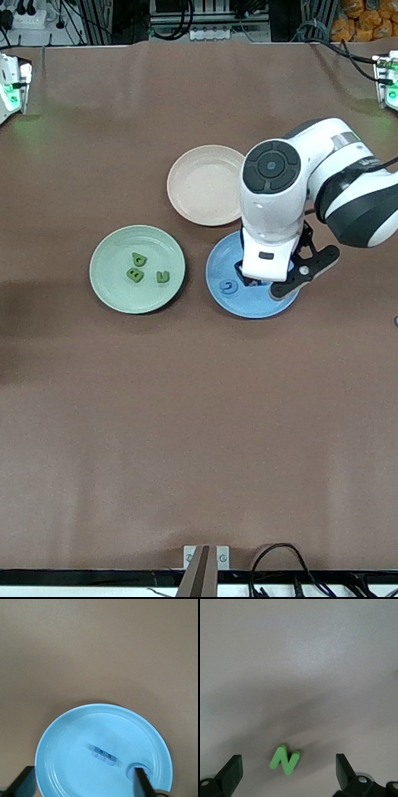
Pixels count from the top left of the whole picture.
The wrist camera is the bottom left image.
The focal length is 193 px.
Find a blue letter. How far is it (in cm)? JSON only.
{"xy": [103, 754], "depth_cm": 28.5}
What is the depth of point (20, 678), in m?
0.300
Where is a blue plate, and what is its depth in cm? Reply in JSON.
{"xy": [52, 793], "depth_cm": 29.8}
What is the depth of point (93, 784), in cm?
30.0
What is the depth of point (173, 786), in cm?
28.7
